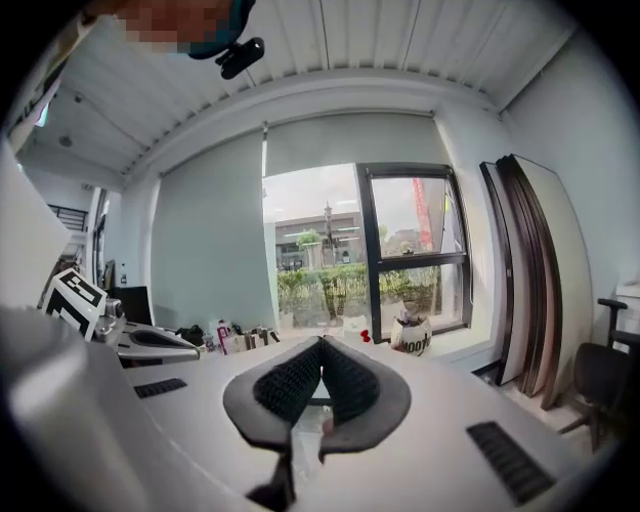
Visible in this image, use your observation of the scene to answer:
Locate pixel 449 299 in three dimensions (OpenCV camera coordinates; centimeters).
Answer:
(124.3, 41.5, 120.4)

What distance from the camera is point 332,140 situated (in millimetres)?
1232

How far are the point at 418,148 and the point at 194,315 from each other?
2798mm

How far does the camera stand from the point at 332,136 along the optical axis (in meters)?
1.233

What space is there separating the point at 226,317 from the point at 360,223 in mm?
1492

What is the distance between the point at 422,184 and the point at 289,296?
162.3cm

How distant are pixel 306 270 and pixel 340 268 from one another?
289 millimetres

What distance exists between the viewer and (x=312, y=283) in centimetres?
131.2

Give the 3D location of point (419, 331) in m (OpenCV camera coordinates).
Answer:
(0.696, 0.526, 0.910)

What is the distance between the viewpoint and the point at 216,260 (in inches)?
51.57

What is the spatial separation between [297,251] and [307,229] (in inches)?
8.08

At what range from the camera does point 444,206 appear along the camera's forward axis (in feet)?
4.018

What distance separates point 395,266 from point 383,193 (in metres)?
0.655

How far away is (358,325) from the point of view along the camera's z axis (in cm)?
126.3

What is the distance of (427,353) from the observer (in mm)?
896

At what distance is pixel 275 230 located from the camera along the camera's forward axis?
52.81 inches

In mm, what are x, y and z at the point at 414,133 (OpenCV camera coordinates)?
(922, -1211, 1153)

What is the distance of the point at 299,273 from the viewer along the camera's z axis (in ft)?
4.342
